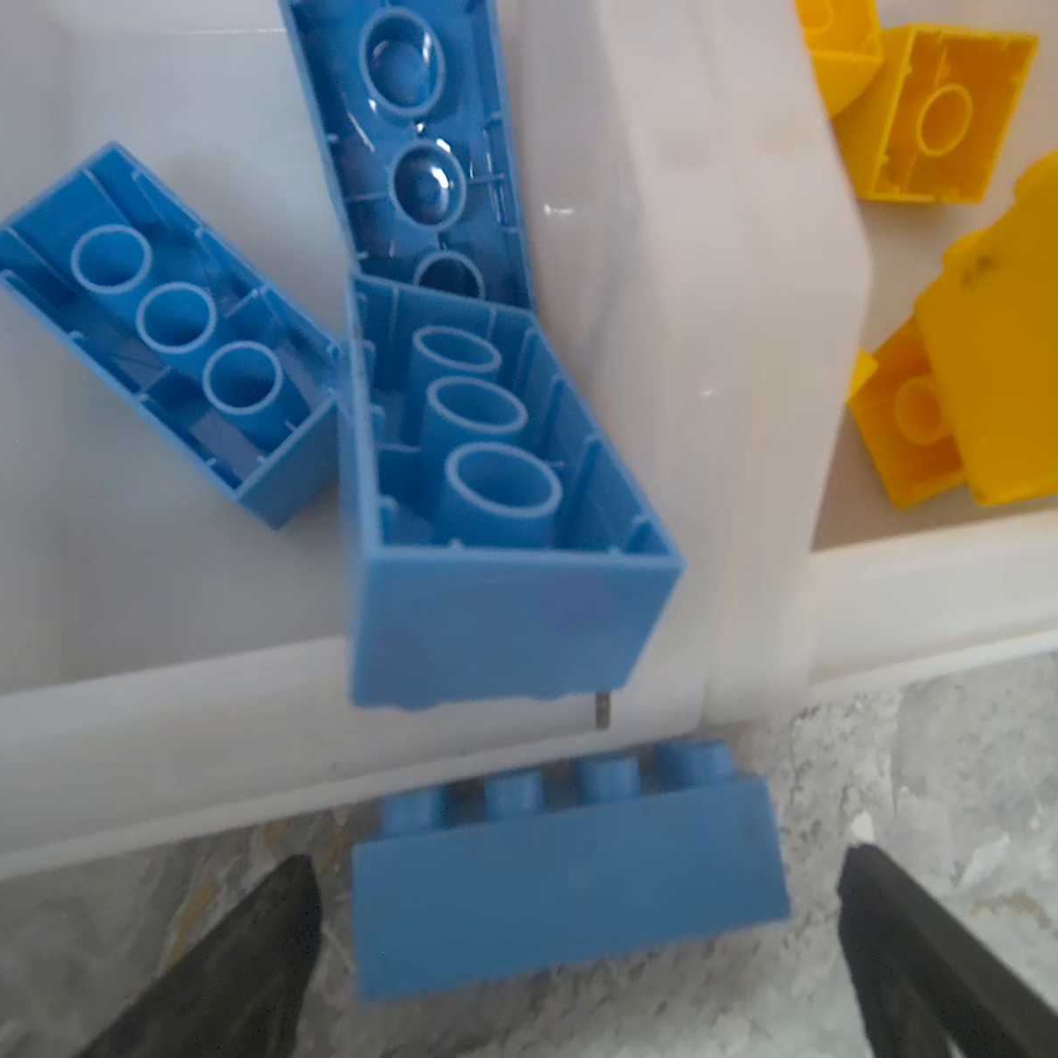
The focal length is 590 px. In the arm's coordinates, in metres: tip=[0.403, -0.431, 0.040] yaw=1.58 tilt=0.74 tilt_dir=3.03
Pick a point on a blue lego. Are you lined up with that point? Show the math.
Blue lego: at (564, 906)
Spot straight below the gripper: (575, 890)
Gap right in the image ≈ -0.003 m
Gap up in the image ≈ 0.000 m
Image right, in the arm's axes = (cos(yaw), sin(yaw)) = (cos(1.58), sin(1.58)) = (-0.009, 1.000)
Image up, in the arm's axes = (-sin(yaw), cos(yaw)) = (-1.000, -0.009)
Move = gap right * image right + gap up * image up = -0.003 * (-0.009, 1.000) + 0.000 * (-1.000, -0.009) = (0.000, -0.003) m
Target = tip + move = (0.403, -0.431) + (0.000, -0.003) = (0.403, -0.434) m
Length of the move = sqrt(0.000^2 + (-0.003)^2) = 0.003 m
Lined up (within 0.02 m)? 0.003 < 0.02, so yes
